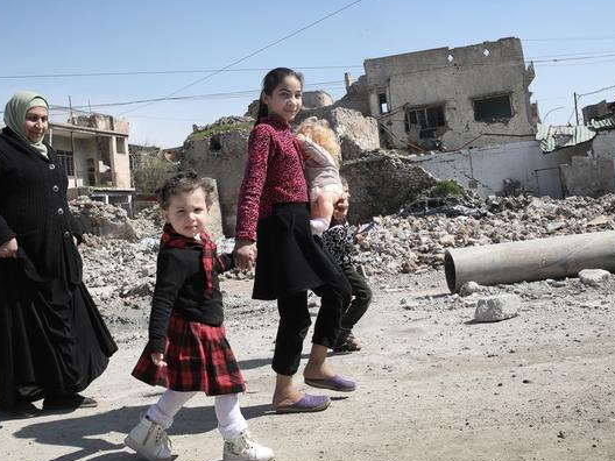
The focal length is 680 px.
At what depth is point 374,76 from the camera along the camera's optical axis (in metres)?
33.8

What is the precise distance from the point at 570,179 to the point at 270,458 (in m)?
23.4

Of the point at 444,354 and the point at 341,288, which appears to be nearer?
the point at 341,288

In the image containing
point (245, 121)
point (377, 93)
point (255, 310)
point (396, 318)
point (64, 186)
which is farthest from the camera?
point (377, 93)

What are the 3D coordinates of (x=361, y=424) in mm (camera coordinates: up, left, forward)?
(-877, -246, 3079)

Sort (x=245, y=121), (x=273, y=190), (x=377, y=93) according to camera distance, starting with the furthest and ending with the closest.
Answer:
1. (x=377, y=93)
2. (x=245, y=121)
3. (x=273, y=190)

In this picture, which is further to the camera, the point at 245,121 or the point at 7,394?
the point at 245,121

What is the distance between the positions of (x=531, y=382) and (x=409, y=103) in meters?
30.4

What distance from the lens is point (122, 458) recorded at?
297cm

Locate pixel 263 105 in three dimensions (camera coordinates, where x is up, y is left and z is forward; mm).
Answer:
(638, 222, 3452)

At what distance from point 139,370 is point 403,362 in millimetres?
1945

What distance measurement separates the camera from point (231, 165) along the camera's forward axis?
19.6m

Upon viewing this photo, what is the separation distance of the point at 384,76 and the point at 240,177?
16188mm

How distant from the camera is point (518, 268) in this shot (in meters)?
6.82

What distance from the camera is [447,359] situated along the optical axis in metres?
4.18

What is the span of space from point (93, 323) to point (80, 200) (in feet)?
65.7

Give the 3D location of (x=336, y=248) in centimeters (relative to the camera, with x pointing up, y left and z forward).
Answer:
(-11, -18, 424)

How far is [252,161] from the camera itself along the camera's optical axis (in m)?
3.22

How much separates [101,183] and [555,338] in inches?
1532

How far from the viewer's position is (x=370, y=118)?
1171 inches

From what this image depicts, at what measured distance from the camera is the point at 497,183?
25207 millimetres

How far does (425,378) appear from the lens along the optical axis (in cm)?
375
